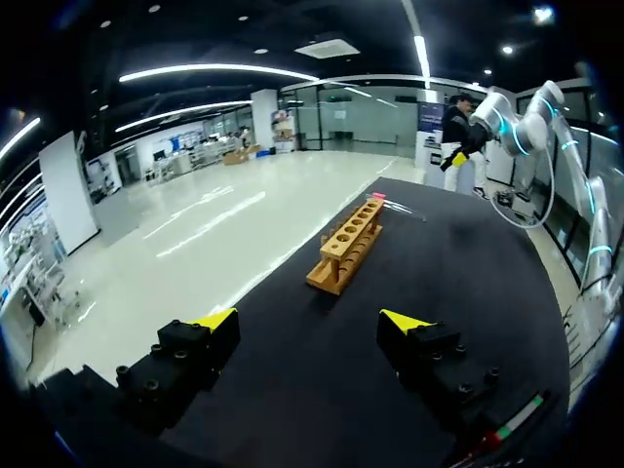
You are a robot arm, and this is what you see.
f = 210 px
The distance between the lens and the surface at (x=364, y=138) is 5.38 meters.
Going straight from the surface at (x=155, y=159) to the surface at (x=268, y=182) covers 4.22 meters.
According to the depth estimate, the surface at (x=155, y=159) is 4.51 meters from the camera.
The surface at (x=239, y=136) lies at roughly 5.91 meters from the camera.
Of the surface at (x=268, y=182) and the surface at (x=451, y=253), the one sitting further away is the surface at (x=268, y=182).
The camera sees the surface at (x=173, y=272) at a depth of 1.72 meters.
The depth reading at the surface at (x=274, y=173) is 4.44 meters.
